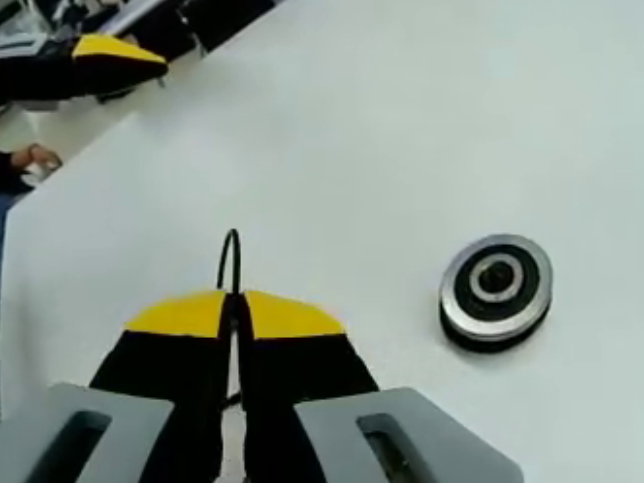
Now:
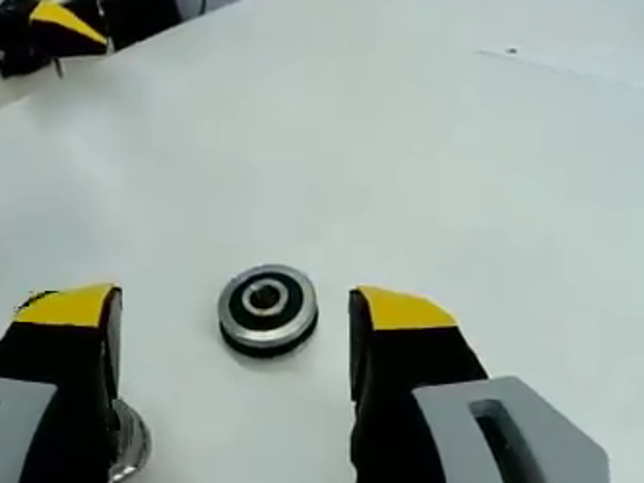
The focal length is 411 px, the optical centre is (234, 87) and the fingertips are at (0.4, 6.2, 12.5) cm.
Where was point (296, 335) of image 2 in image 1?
[535, 319]
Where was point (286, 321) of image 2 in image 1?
[524, 304]
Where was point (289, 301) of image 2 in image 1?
[525, 279]
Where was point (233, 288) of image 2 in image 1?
[456, 270]
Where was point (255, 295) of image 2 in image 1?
[483, 276]
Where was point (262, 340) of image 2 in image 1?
[497, 332]
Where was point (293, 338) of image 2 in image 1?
[531, 324]
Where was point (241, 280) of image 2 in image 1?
[465, 259]
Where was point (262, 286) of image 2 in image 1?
[492, 263]
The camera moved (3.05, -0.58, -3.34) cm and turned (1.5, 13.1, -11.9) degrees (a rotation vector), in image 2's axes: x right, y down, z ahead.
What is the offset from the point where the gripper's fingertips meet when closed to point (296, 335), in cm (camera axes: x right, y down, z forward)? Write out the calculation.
In image 1: (535, 319)
Lens distortion: too large to triangulate
Depth: about 14.1 cm
Right of the camera: about 2.5 cm
Down from the camera: about 9.8 cm
Offset = (right, down, depth) - fingertips = (2.5, 9.8, 14.1) - (0.4, 6.2, 12.5) = (2.1, 3.6, 1.6) cm
If I closed now, would that point be between the fingertips? no
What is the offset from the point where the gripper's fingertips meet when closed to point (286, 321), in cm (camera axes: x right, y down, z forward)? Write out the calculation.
In image 1: (524, 304)
Lens distortion: too large to triangulate
Depth: about 14.4 cm
Right of the camera: about 2.0 cm
Down from the camera: about 9.3 cm
Offset = (right, down, depth) - fingertips = (2.0, 9.3, 14.4) - (0.4, 6.2, 12.5) = (1.6, 3.1, 1.9) cm
If I closed now, would that point be between the fingertips? no
